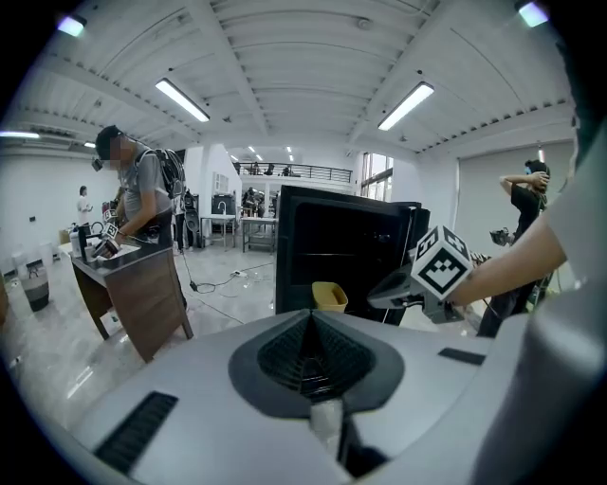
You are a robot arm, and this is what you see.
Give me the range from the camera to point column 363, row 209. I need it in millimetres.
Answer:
I'd say 331 mm.
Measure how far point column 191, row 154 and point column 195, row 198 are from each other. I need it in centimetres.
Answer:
They're about 133.3 cm apart.
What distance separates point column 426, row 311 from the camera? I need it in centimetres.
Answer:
It's about 16.9 cm away.
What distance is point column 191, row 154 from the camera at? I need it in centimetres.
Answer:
Its depth is about 280.1 cm.
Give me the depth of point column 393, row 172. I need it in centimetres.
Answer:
About 377.8 cm from the camera.
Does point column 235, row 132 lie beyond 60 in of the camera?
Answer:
yes
